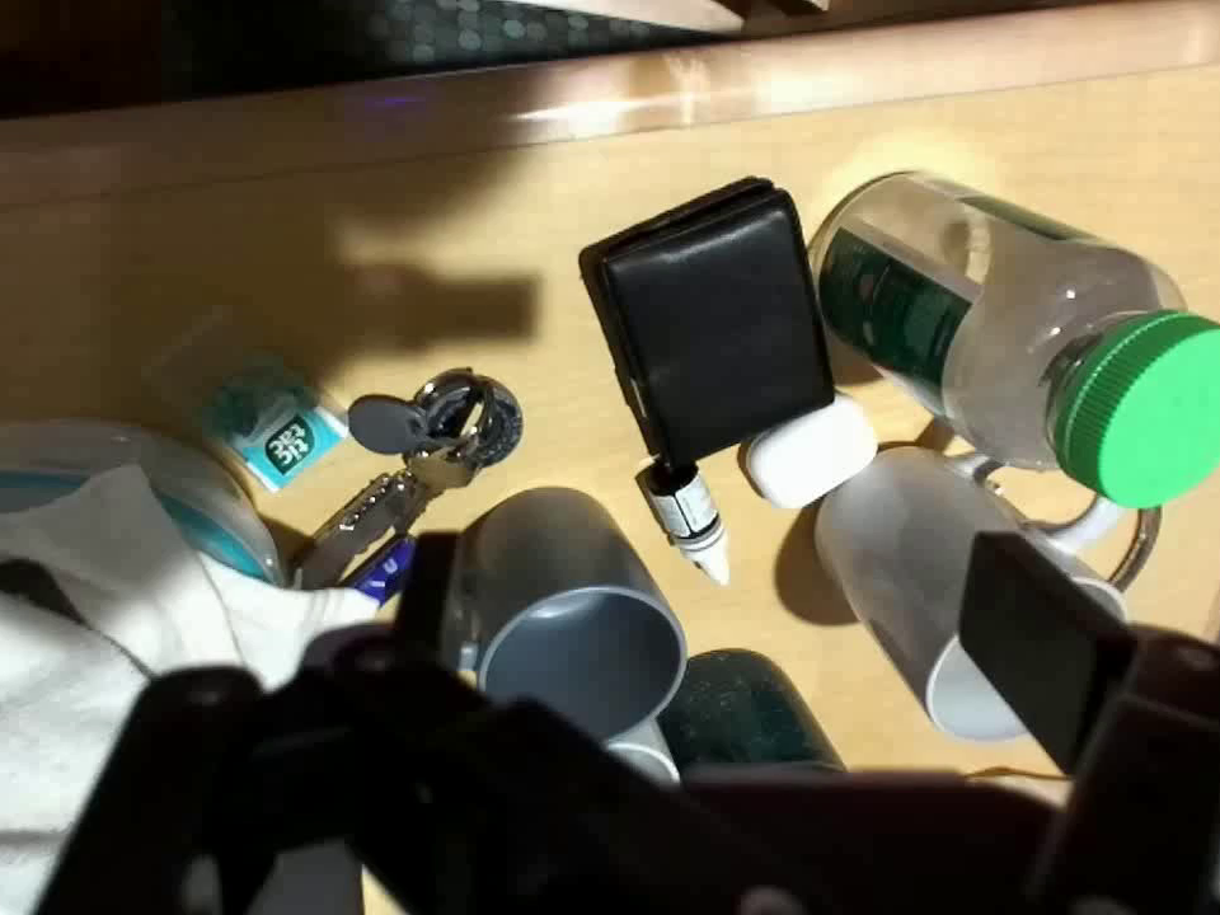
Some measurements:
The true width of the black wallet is 3 inches.
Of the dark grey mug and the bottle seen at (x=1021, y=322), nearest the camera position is the bottle.
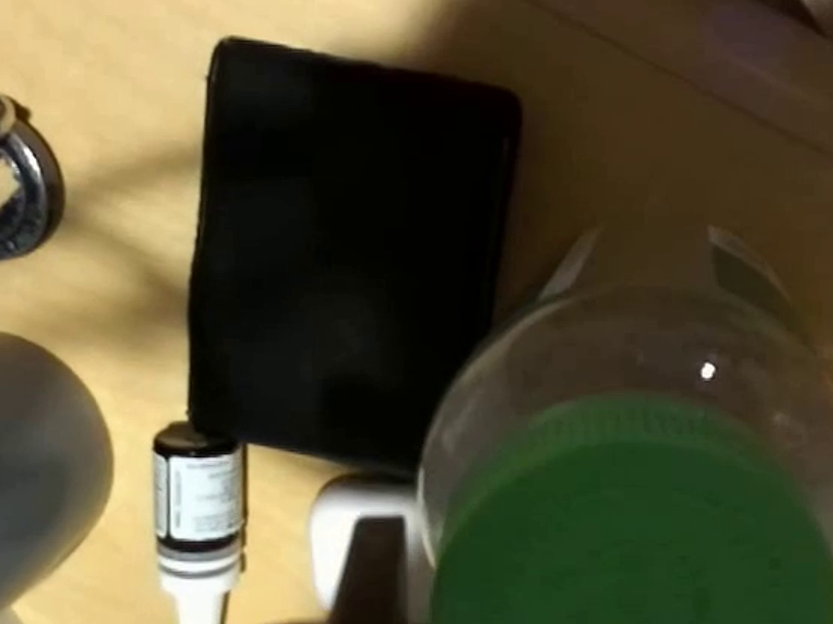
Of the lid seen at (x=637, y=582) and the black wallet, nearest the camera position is the lid.
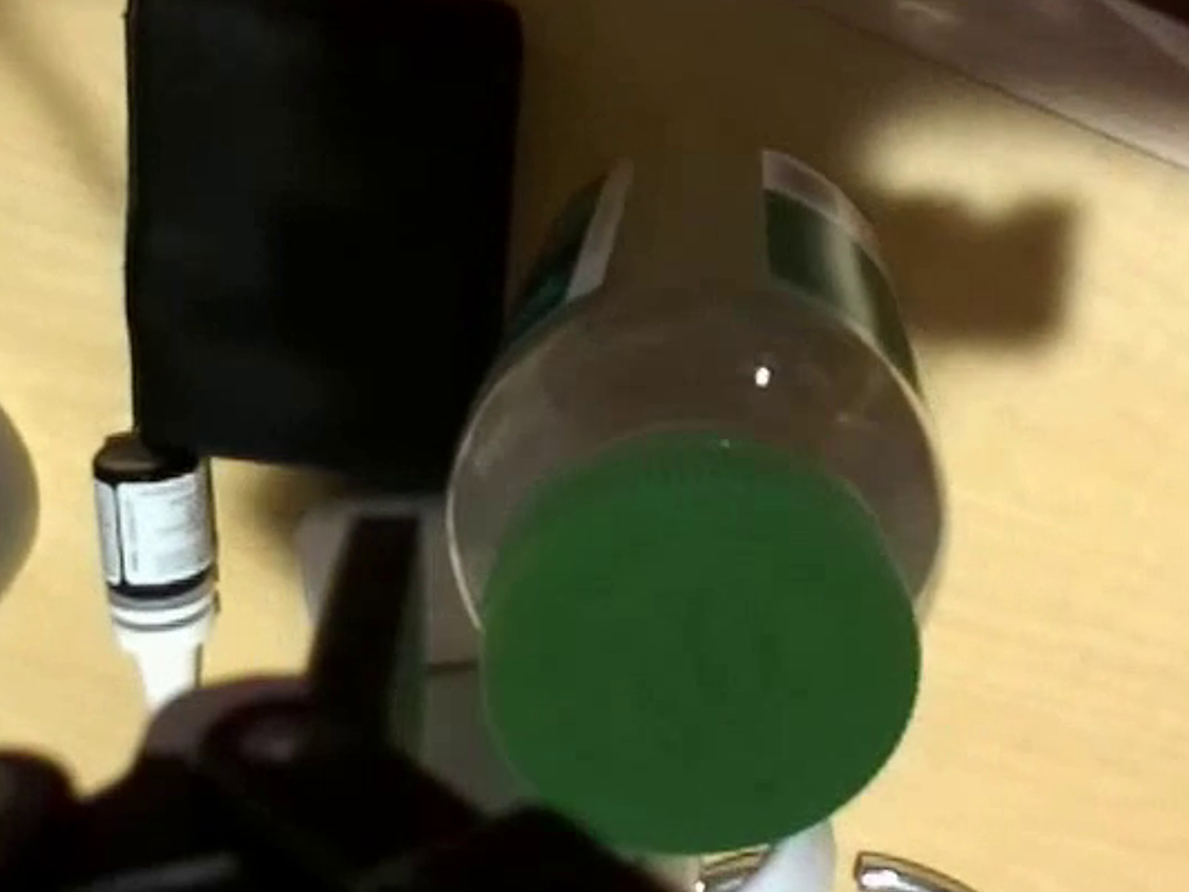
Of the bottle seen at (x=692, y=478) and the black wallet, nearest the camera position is the bottle.
